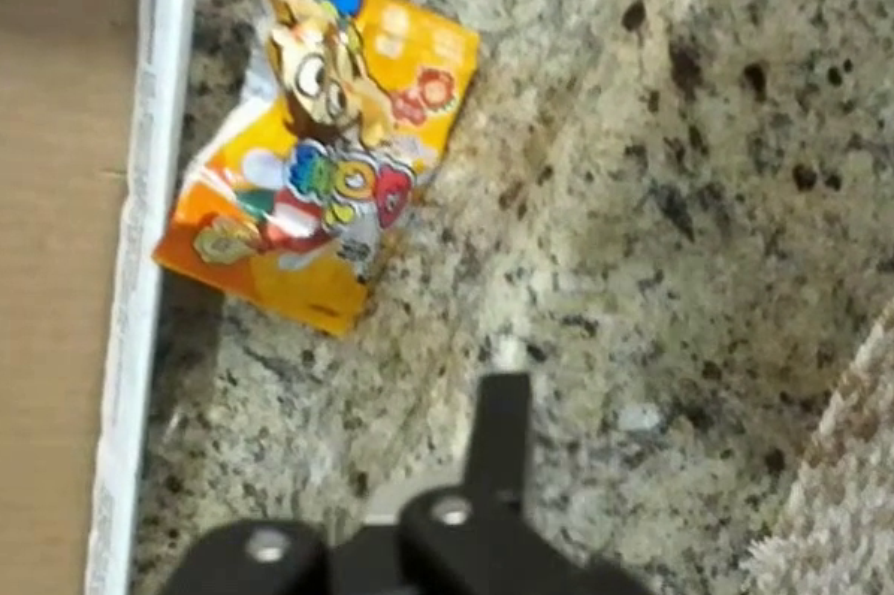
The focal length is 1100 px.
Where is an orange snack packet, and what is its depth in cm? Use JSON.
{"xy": [323, 145], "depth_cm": 33.4}
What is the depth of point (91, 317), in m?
0.347
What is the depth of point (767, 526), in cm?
35.8
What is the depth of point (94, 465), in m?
0.358
